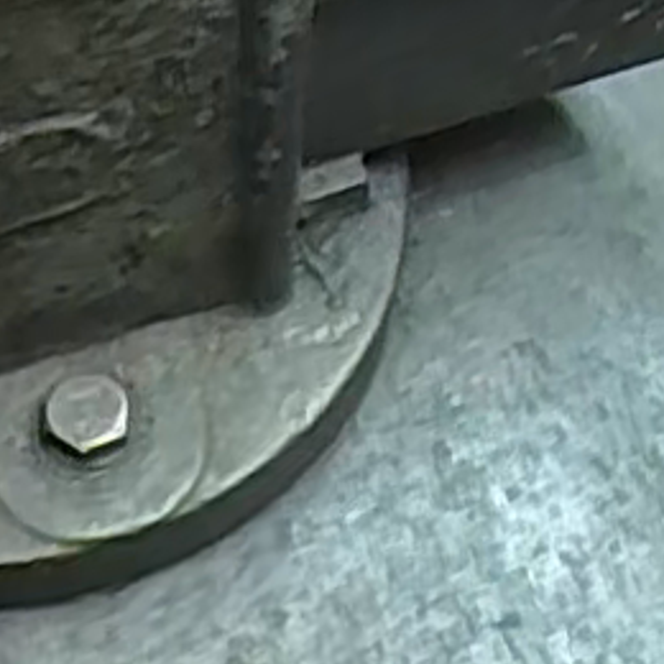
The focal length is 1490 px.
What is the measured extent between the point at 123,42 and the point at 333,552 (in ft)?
0.564

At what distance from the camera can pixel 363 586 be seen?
1.406ft

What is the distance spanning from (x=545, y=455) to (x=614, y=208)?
99mm

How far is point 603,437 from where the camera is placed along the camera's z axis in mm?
459

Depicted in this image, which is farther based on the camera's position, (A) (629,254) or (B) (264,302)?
(A) (629,254)

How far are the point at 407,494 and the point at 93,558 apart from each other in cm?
9.4

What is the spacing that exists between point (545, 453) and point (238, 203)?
0.429 ft

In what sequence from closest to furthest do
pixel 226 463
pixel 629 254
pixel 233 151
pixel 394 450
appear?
pixel 233 151 → pixel 226 463 → pixel 394 450 → pixel 629 254

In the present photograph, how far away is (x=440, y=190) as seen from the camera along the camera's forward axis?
1.658 ft

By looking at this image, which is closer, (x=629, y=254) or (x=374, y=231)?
(x=374, y=231)

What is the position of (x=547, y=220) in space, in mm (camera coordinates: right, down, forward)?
(72, -37, 501)

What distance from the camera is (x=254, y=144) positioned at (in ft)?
1.204

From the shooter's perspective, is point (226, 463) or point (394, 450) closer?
point (226, 463)

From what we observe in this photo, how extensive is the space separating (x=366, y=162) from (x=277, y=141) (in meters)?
0.086

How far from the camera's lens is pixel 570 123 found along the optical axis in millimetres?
514

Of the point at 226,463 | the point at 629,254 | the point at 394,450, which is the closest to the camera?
the point at 226,463

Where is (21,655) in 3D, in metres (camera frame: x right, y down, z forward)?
(-0.084, 0.088, 0.410)

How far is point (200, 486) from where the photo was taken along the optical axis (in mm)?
404

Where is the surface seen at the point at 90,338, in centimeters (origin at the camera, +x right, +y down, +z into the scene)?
(-6.7, 0.2, 41.6)

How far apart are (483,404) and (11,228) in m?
0.167

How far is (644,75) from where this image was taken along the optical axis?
52.8cm

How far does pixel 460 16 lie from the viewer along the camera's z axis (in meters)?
0.403

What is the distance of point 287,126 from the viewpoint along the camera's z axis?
364 mm
